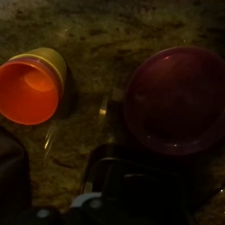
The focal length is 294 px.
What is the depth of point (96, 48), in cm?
44.4
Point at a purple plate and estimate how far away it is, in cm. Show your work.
Pixel: (182, 100)
Edge pixels: (171, 48), (191, 153)
Apparent size = sqrt((191 - 171)^2 + (153 - 48)^2) = 107 px
Actual size: about 18.4 cm
Distance = focal length * actual size / apparent size = 294 * 18.4 / 107 = 50.6 cm
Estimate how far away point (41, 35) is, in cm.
43.0
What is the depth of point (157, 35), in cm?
43.9
